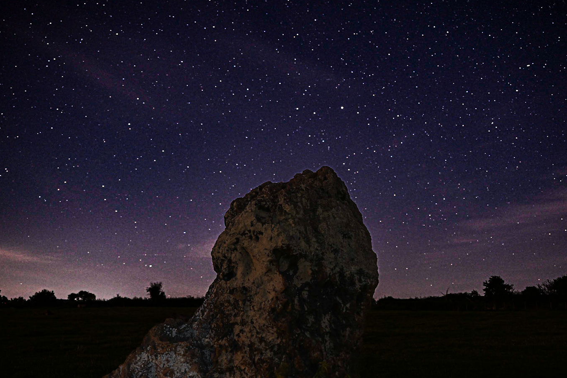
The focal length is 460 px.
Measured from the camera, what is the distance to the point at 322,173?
391 inches

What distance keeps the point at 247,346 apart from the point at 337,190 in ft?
11.9

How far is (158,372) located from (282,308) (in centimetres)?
256

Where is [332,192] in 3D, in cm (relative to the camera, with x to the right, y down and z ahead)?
(103, 7, 965)

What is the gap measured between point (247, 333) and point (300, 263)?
5.18 ft

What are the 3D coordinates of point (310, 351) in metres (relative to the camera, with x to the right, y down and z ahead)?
(0.48, 2.89, 8.18)

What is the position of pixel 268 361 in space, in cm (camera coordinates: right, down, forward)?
(-26, 300, 802)

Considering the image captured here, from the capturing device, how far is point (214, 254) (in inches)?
365

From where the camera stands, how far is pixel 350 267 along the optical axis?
8737 millimetres

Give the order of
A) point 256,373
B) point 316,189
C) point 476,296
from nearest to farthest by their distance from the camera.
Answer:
point 256,373
point 316,189
point 476,296

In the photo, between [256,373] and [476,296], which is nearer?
[256,373]

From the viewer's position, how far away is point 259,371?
26.3 feet

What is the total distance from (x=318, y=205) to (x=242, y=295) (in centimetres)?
231

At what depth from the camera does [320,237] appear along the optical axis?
8827 mm

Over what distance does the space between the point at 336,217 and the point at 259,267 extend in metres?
1.82

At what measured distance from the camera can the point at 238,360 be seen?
26.8ft

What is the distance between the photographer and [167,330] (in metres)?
9.11

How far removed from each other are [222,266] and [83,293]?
77689mm

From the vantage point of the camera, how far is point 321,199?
9417 mm

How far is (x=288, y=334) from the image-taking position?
811 centimetres

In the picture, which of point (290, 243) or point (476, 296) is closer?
point (290, 243)

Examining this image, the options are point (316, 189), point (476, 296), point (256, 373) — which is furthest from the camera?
point (476, 296)

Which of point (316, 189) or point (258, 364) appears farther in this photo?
point (316, 189)
